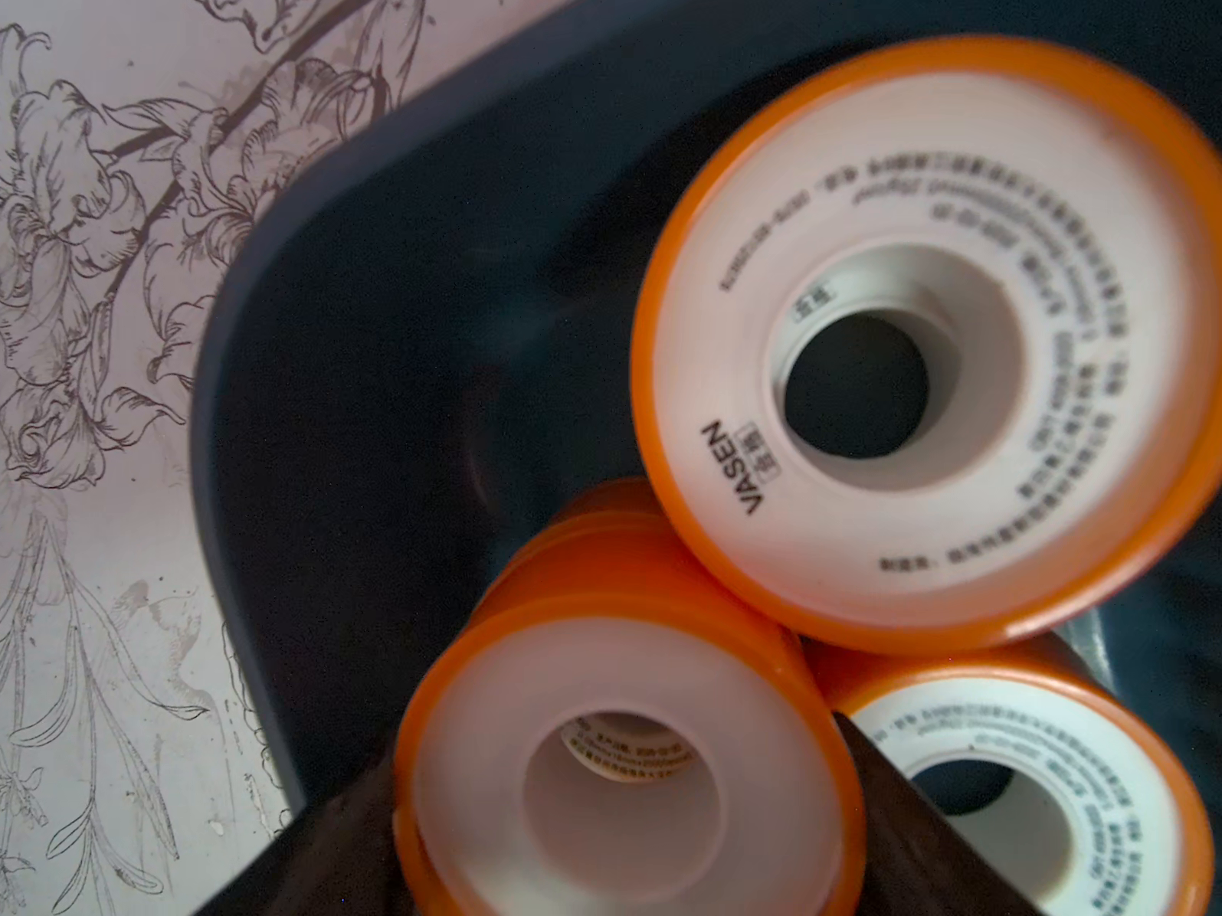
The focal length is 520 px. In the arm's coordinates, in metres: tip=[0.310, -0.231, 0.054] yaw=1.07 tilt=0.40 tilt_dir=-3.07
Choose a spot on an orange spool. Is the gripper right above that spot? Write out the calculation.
Orange spool: at (1092, 831)
Where the gripper would land: (661, 622)
Offset right in the picture ≈ 0.083 m
Offset up in the picture ≈ -0.015 m
Picture right, in the arm's axes = (cos(yaw), sin(yaw)) = (cos(1.07), sin(1.07)) = (0.480, 0.877)
Picture up, in the arm's axes = (-sin(yaw), cos(yaw)) = (-0.877, 0.480)
Move = offset right · picture right + offset up · picture up = 0.083 · (0.480, 0.877) + (-0.015) · (-0.877, 0.480) = (0.053, 0.066) m
Target = tip + move = (0.310, -0.231) + (0.053, 0.066) = (0.363, -0.165) m
Distance to move = √(0.053² + 0.066²) = 0.085 m
Lined up (within 0.02 m)? 0.085 ≥ 0.02, so no
